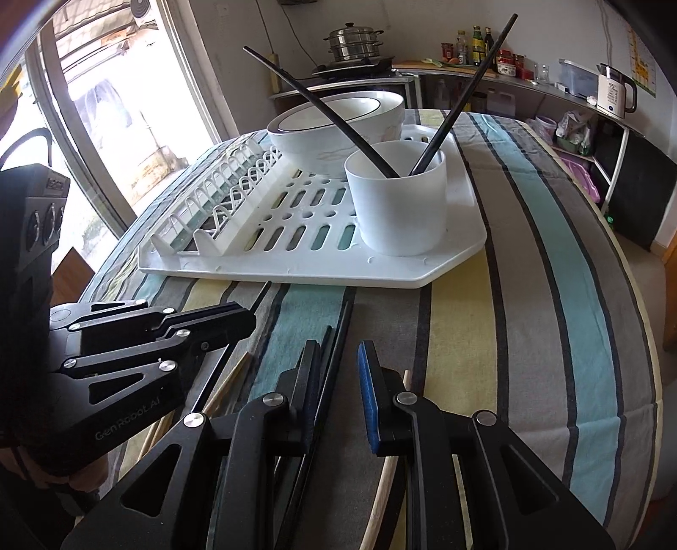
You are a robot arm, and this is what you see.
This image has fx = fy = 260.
In this image, the depth of the spot at pixel 435,473 is roughly 5 cm.
distance from the spot at pixel 344,454 to the spot at pixel 278,441 is roughly 7 cm
The distance between the lens and the spot at pixel 375,496 is 10 cm.
In camera coordinates, the spot at pixel 278,441 has a depth of 6 cm.
From the lens, the spot at pixel 181,395 is about 8 cm away.
Of the spot at pixel 344,454 and the spot at pixel 504,314, the one nearer the lens is the spot at pixel 344,454.
Measured point to point, the spot at pixel 294,425 and the spot at pixel 375,496 are 8 cm apart.
From the viewpoint of this photo, the spot at pixel 294,425 is 7 cm away.
